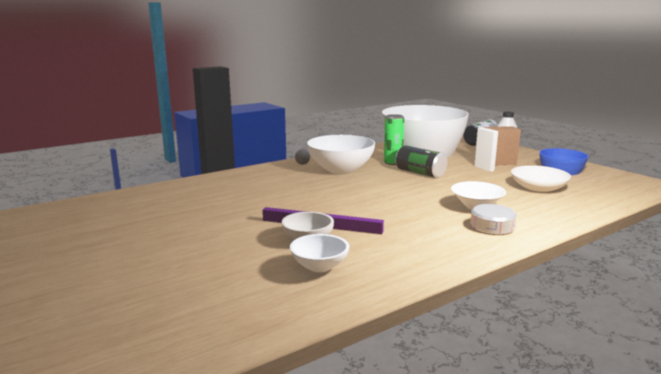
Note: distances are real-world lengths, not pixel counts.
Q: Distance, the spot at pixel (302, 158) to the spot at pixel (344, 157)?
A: 17.5cm.
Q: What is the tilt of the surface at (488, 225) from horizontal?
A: 90 degrees.
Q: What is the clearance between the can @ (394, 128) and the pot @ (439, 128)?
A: 0.9cm.
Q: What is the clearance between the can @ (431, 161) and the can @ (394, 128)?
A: 2.5cm.
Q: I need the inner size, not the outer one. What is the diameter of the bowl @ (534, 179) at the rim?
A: 13.0cm.
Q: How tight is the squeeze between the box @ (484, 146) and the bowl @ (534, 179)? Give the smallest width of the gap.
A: 8.9cm.
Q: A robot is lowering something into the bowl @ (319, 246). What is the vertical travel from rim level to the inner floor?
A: 3.3cm.
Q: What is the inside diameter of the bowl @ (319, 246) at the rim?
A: 8.9cm.
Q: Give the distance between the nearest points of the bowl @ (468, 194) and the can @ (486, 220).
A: 1.4cm.
